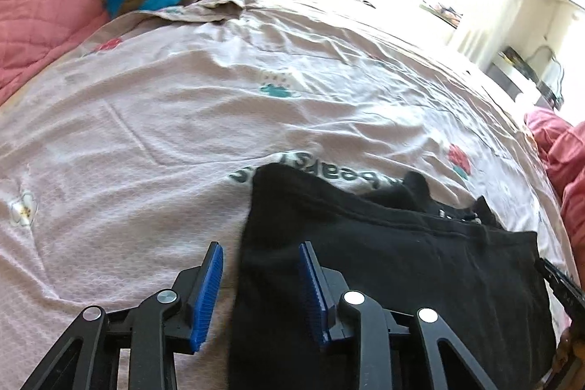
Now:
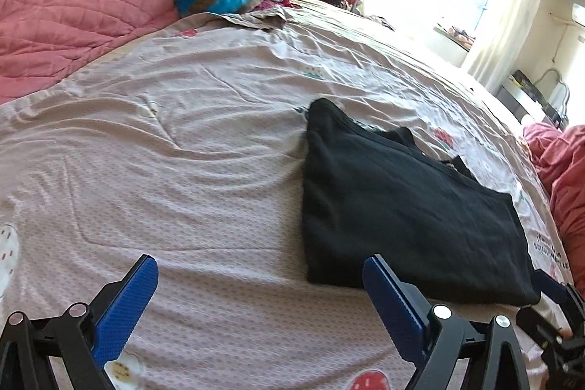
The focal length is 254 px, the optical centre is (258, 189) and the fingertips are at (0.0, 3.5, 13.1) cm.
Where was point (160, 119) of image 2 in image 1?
[34, 227]
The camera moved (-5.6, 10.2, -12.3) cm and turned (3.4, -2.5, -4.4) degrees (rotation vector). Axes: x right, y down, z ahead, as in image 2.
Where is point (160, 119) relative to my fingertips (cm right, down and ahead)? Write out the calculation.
In image 1: (34, 227)
Lens distortion: too large to triangulate
Estimated depth: about 26.1 cm
Right of the camera: about -10.9 cm
Down from the camera: about -7.8 cm
From the fingertips = (right, down, depth) - fingertips = (-10.9, -7.8, 26.1) - (0.0, 3.5, 13.1) = (-10.9, -11.3, 13.0) cm
Would closing now pinch that exact spot? no
